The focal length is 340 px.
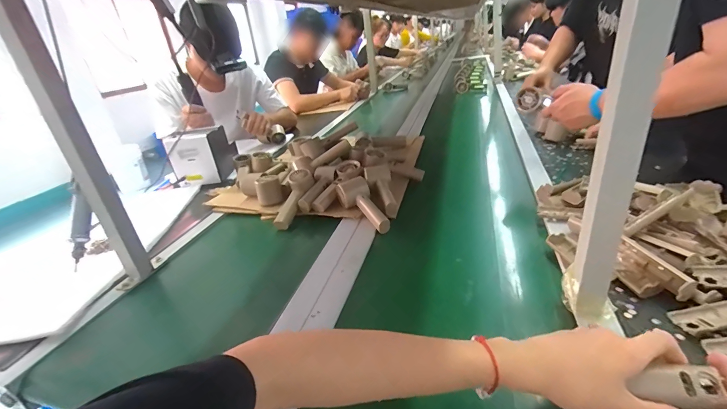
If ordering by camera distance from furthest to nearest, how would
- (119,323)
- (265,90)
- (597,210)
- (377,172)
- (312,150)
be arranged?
1. (265,90)
2. (312,150)
3. (377,172)
4. (119,323)
5. (597,210)

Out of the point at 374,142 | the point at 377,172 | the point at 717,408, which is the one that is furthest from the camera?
the point at 374,142

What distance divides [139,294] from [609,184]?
0.682 m

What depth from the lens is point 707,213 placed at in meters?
0.459

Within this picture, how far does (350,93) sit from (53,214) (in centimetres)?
197.2

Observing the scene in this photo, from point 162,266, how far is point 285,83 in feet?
4.028

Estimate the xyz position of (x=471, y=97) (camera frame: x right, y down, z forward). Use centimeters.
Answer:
(52.1, -51.6, 161.8)

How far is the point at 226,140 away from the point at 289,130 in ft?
1.230

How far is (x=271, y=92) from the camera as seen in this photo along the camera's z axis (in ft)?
4.399

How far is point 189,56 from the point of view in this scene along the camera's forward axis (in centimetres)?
115.4

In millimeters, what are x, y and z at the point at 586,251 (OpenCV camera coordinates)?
(252, 54, 379)

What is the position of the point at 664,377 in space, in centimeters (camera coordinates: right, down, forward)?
(24.9, 14.3, 27.8)

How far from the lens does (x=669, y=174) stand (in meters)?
0.706

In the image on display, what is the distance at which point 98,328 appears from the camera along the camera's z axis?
499 mm

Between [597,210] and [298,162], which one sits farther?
[298,162]

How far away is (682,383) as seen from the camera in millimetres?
274

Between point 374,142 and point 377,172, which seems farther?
point 374,142

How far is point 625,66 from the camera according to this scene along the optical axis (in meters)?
0.294

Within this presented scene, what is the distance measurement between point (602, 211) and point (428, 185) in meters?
0.463

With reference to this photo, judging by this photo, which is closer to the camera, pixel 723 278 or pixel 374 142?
pixel 723 278

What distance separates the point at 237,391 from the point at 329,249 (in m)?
0.362

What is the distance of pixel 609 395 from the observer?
0.265 metres

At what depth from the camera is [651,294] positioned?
410 mm
